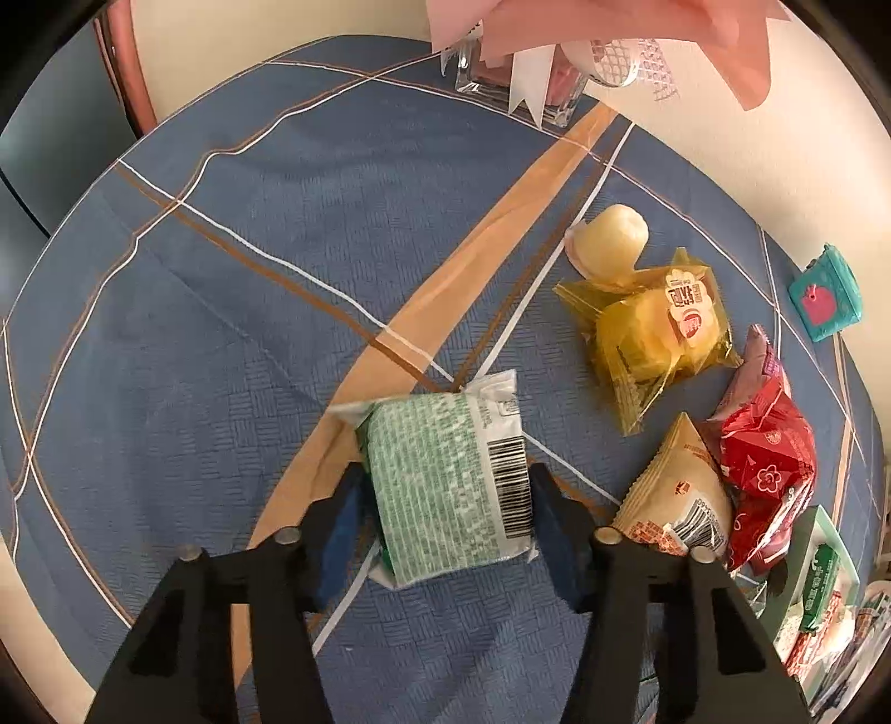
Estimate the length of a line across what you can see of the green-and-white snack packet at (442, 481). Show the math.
Actual size ≈ 5.0 cm
Edge pixels: (375, 496), (527, 463)
Size in pixels = √((527 - 375)² + (496 - 463)²) = 156 px
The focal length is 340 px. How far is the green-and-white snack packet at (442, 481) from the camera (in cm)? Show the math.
Depth = focal length × actual size / size in pixels = 340 × 5.0 / 156 = 10.9 cm
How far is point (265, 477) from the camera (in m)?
0.117
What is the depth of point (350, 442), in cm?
12.6
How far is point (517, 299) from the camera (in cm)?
15.6
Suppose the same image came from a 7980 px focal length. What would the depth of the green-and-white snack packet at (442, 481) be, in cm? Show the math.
Depth = focal length × actual size / size in pixels = 7980 × 5.0 / 156 = 255.8 cm
